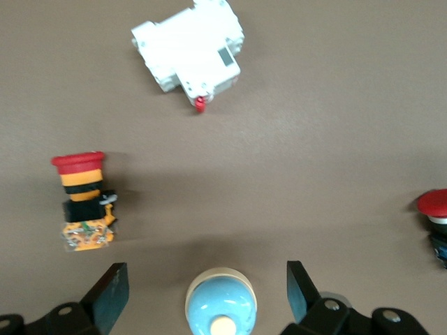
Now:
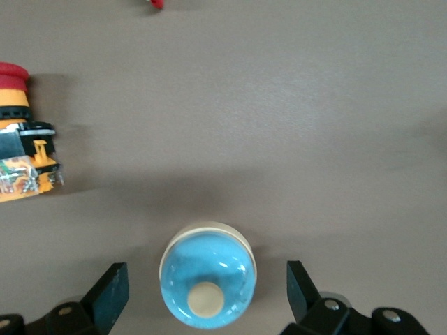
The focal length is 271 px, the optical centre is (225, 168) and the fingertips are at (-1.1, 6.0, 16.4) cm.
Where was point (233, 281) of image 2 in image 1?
[241, 314]
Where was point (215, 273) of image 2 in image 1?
[228, 308]
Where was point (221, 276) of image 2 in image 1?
[232, 311]
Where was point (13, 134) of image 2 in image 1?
[94, 203]
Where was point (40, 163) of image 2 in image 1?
[108, 222]
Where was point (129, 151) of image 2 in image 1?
[168, 212]
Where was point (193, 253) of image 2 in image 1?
[211, 293]
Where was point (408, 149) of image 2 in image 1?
[372, 223]
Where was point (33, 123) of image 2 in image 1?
[105, 192]
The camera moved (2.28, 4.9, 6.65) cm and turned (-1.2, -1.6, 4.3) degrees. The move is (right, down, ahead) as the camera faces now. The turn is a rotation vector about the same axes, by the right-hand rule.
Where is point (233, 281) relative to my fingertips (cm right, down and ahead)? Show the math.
Match in image 1: (241, 314)
Lens distortion: small
Corrected for the turn = (241, 314) rotated by (1.2, 1.6, -4.3) degrees = (259, 305)
Parallax in x = 259 - 233 = 26 px
Pixels from centre = 259 - 225 = 34 px
Depth = (focal length × move right - pixels from centre × move ahead) / parallax = (271 × 2.28 - 34 × 6.65) / 26 = (617.88 - 226.1) / 26 = 391.78 / 26 = 15.1 cm
Right of the camera = (x - centre x) × depth / focal length = (233 - 225) × 15.1 / 271 = 0.4 cm
Down from the camera = (y - centre y) × depth / focal length = (281 - 168) × 15.1 / 271 = 6.3 cm
From the fingertips = (right, down, depth) - fingertips = (0.4, 6.3, 15.1) - (-1.1, 6.0, 16.4) = (1.5, 0.3, -1.3) cm
Between the fingers? yes
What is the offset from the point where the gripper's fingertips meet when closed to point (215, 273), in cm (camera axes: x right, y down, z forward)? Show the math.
Match in image 1: (228, 308)
Lens distortion: small
Corrected for the turn = (228, 308) rotated by (1.2, 1.6, -4.3) degrees = (246, 300)
Parallax in x = 246 - 215 = 31 px
Pixels from centre = 246 - 225 = 21 px
Depth = (focal length × move right - pixels from centre × move ahead) / parallax = (271 × 2.28 - 21 × 6.65) / 31 = (617.88 - 139.65) / 31 = 478.23 / 31 = 15.4 cm
Right of the camera = (x - centre x) × depth / focal length = (215 - 225) × 15.4 / 271 = -0.6 cm
Down from the camera = (y - centre y) × depth / focal length = (273 - 168) × 15.4 / 271 = 6.0 cm
From the fingertips = (right, down, depth) - fingertips = (-0.6, 6.0, 15.4) - (-1.1, 6.0, 16.4) = (0.5, 0.0, -1.0) cm
Between the fingers? yes
